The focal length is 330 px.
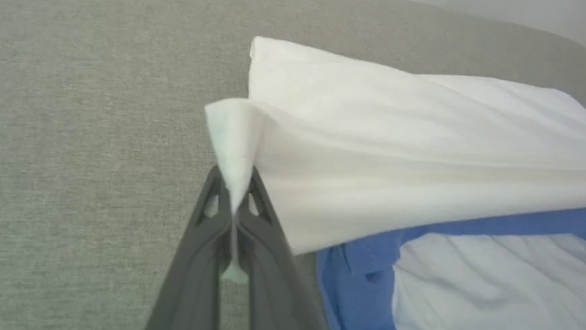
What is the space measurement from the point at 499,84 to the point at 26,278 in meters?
0.348

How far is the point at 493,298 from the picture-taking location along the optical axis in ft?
0.646

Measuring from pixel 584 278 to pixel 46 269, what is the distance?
0.295 meters

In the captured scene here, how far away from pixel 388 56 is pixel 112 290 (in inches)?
10.85

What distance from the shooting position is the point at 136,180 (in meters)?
0.166

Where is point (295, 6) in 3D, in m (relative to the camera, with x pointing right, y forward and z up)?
(0.003, 0.307, 0.150)

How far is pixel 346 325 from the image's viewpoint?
0.522 feet

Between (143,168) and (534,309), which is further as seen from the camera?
(534,309)

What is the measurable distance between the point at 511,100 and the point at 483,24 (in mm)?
205

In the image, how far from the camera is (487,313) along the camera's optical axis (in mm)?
191

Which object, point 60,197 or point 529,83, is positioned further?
point 529,83

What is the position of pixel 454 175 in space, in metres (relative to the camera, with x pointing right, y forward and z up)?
(0.092, 0.207, -0.005)

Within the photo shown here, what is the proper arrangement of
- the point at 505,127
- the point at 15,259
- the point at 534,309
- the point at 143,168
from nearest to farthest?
1. the point at 15,259
2. the point at 143,168
3. the point at 534,309
4. the point at 505,127

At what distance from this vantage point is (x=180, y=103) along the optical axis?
0.200 meters

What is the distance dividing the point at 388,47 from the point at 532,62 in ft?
0.660

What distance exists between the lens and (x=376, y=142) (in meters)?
0.201

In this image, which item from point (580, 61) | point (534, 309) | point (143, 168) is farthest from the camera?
point (580, 61)

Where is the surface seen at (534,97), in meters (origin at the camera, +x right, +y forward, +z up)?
(0.200, 0.297, 0.057)

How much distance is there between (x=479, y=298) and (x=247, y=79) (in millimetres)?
184

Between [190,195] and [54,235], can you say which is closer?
[54,235]

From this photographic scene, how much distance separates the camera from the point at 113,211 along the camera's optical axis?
0.155 meters

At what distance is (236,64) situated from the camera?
0.769ft

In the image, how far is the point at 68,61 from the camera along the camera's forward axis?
0.189m
